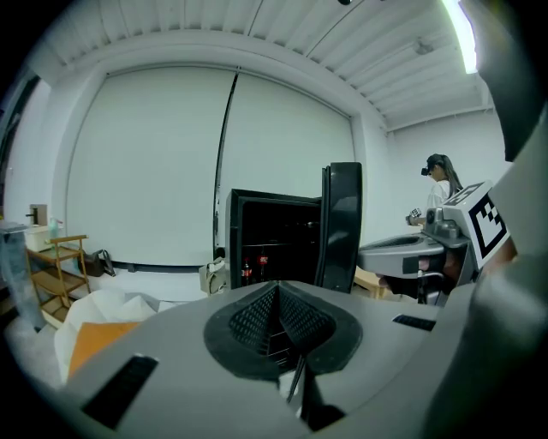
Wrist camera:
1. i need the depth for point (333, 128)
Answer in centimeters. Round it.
145 cm
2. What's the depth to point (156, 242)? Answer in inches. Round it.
32 in
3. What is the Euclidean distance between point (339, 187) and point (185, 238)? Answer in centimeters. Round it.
115 cm
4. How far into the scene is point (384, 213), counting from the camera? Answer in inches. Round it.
67 in
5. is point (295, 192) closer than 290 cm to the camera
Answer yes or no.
yes
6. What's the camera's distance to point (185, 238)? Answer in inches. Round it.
37 in
